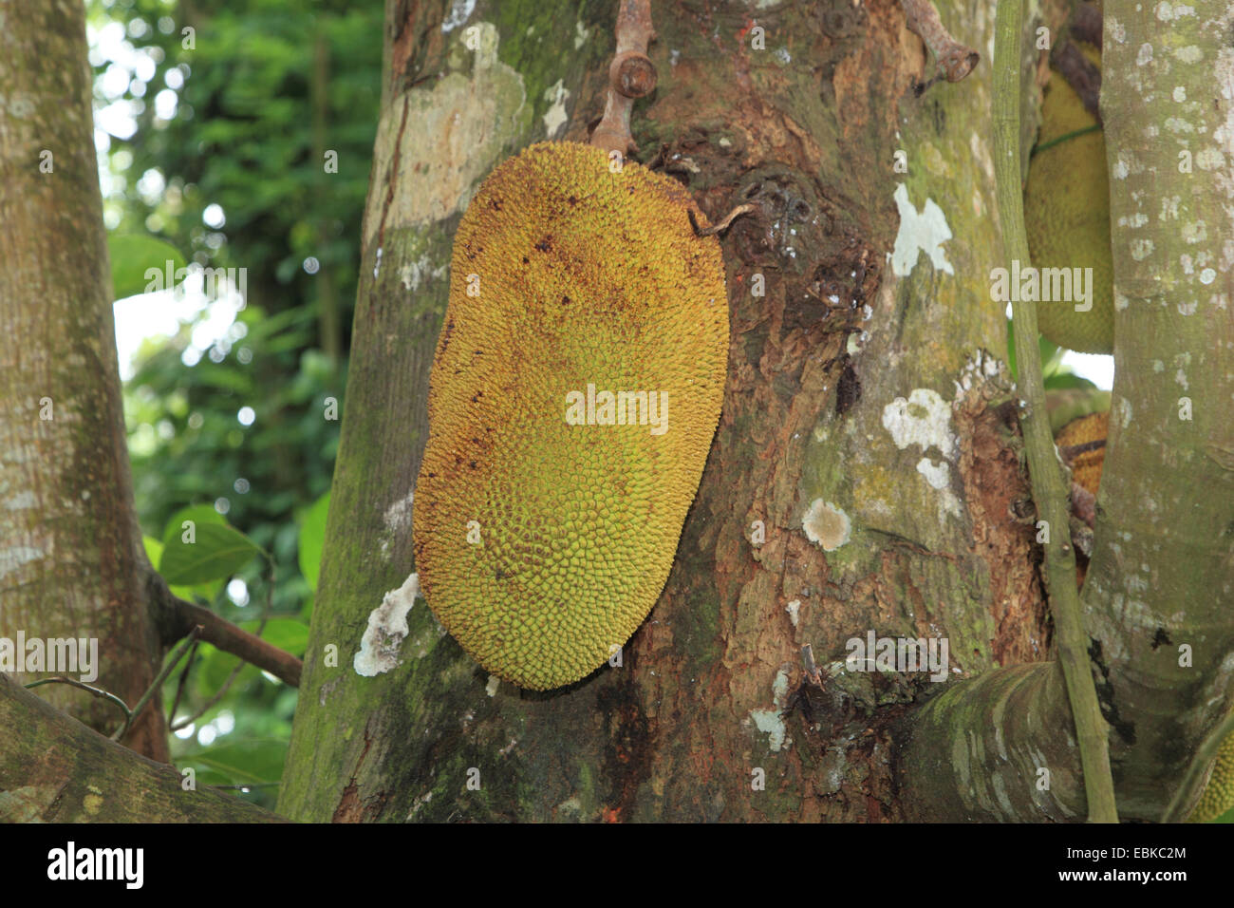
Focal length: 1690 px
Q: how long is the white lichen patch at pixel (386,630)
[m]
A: 0.09 m.
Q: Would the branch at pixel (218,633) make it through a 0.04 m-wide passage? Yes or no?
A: Yes.
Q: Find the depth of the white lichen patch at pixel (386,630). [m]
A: 1.36 m.
